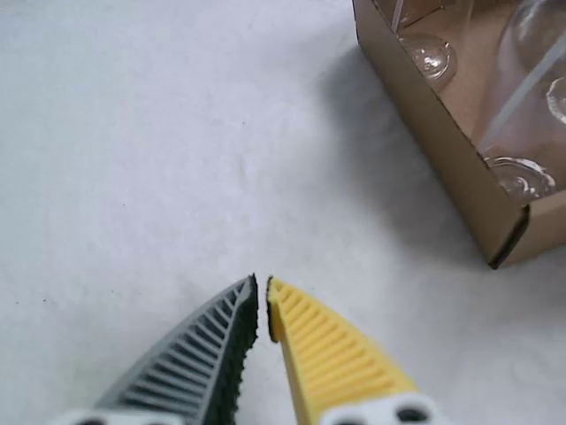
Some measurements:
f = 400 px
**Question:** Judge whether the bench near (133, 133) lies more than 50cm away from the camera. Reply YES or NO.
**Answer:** NO

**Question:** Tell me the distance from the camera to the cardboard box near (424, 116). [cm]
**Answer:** Roughly 18.0cm

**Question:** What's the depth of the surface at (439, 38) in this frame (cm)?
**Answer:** Roughly 22.4cm

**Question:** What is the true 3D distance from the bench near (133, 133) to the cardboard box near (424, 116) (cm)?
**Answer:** Roughly 17.1cm

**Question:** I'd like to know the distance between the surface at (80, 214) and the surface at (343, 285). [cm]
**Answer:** Roughly 15.5cm

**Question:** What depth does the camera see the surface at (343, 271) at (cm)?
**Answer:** Roughly 18.5cm

